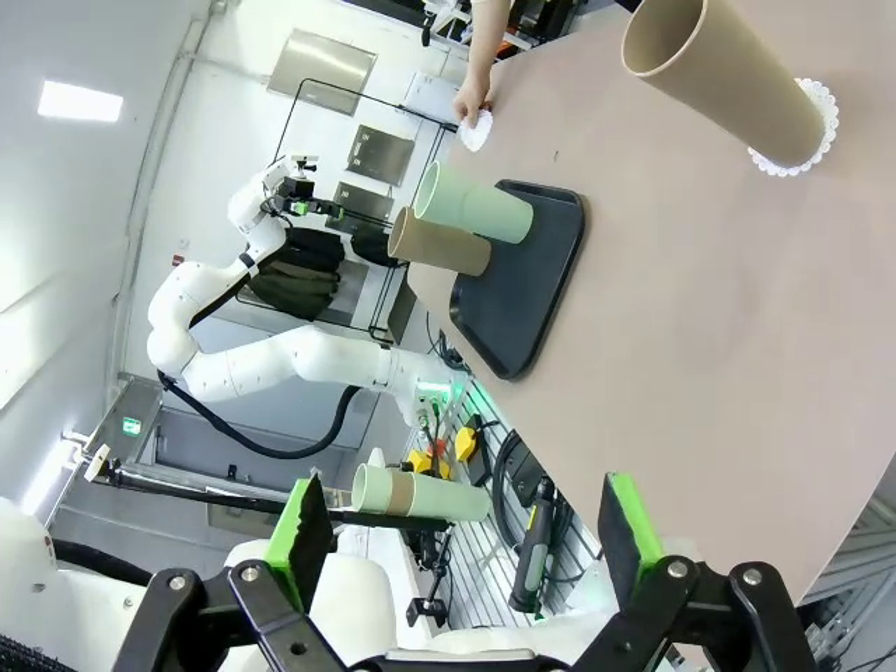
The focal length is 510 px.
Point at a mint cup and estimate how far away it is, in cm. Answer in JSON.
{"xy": [455, 202], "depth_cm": 66.9}
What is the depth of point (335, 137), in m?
4.100
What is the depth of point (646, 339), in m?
0.454
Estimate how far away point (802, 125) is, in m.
0.281
